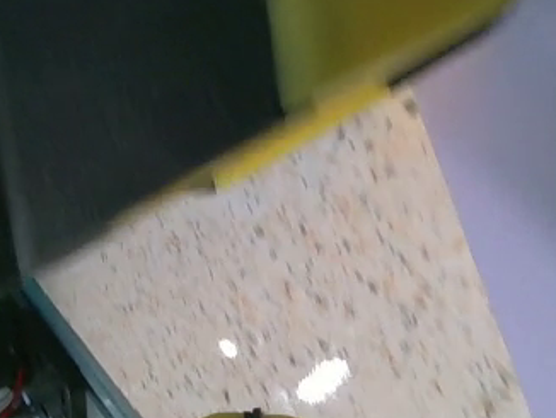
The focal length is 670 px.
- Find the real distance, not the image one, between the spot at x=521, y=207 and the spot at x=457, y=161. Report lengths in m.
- 0.016 m
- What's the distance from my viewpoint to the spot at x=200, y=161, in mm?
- 68 mm
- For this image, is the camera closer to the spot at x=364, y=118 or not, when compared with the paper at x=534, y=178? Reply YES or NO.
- NO
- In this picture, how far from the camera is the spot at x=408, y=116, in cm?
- 14.5 cm
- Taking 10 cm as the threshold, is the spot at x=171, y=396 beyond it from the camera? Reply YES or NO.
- YES
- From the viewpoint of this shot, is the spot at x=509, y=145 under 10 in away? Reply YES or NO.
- YES
